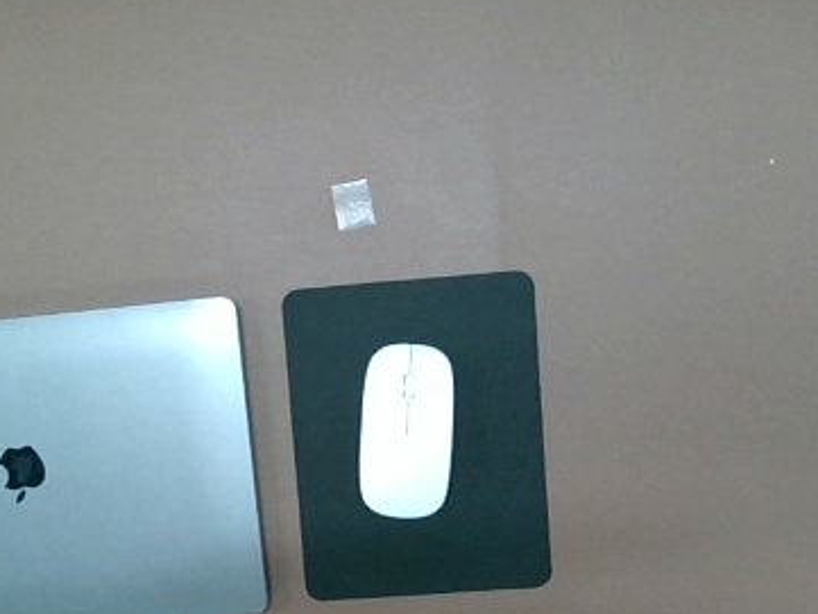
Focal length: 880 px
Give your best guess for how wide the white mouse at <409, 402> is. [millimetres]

I'd put it at 58 millimetres.

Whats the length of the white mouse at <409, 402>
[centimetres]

11.1 centimetres end to end.

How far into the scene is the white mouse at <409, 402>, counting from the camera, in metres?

0.563 metres from the camera.

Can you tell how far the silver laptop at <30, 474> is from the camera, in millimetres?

About 579 millimetres from the camera.

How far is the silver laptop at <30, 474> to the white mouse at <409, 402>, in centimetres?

Roughly 25.4 centimetres.

